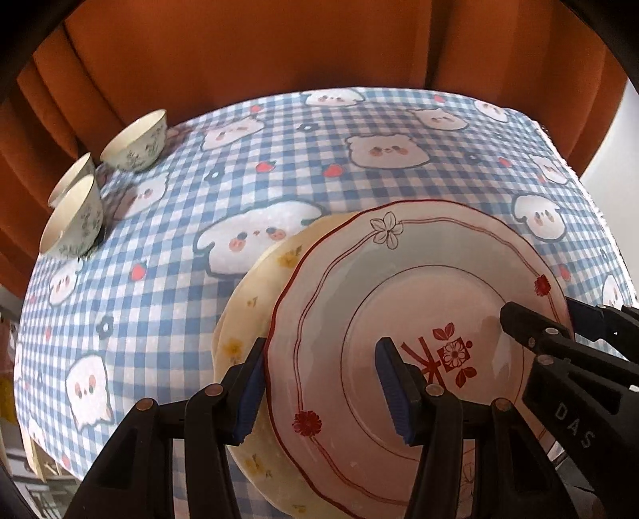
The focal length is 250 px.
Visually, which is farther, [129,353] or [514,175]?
[514,175]

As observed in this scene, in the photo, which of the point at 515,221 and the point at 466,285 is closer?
the point at 466,285

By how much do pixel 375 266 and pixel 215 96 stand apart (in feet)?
1.47

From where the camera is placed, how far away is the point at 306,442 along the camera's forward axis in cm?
9.1

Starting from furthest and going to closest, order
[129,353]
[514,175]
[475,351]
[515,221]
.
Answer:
[514,175]
[515,221]
[129,353]
[475,351]

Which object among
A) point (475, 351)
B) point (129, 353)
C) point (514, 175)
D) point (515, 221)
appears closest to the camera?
point (475, 351)

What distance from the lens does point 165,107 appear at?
0.32m

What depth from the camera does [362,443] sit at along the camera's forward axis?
101 mm

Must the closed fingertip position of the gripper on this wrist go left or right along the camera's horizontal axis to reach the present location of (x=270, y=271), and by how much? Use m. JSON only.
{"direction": "left", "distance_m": 0.031}

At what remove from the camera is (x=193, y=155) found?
0.29 meters

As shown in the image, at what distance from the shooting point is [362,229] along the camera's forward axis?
132 mm

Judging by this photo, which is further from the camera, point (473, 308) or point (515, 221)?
point (515, 221)

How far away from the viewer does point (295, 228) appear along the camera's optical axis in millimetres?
214

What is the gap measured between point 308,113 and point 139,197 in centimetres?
28.3

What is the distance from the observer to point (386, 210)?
133 mm

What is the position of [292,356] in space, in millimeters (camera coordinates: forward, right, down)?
(108, -13, 35)

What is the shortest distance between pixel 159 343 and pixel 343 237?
0.17 metres

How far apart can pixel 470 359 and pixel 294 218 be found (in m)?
0.18

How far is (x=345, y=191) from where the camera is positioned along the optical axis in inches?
9.20

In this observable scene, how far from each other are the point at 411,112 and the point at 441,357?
1.261 ft

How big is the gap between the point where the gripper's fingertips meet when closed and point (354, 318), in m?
0.02

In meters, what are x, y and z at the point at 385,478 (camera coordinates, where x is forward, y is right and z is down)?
(0.087, 0.031, 0.097)

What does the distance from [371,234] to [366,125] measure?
0.845 feet

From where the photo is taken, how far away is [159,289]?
0.20 m

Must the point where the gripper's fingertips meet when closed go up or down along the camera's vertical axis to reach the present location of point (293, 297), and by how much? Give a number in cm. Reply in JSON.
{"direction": "up", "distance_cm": 2.6}

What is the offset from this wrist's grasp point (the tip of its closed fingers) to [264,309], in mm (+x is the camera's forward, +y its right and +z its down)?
(4, -32, -18)

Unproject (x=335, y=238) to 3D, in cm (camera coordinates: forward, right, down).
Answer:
(12.9, 0.7, -2.2)
